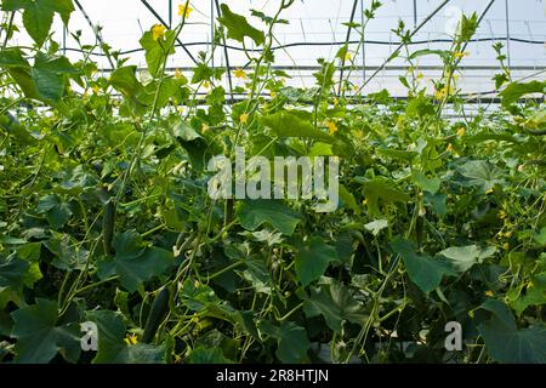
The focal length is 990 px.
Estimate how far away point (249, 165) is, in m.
2.335
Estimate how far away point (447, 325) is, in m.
2.835
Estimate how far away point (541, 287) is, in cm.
256.4
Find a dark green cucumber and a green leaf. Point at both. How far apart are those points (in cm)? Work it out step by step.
Dark green cucumber: at (108, 226), depth ~ 246.0 cm
Green leaf: at (118, 343), depth ~ 227.8 cm
Gap across the image ~ 27.1 cm
Depth gap = 246.0 - 227.8 = 18.2 cm
Total distance = sqrt(gap across the image**2 + depth gap**2) = sqrt(27.1**2 + 18.2**2) = 32.6 cm
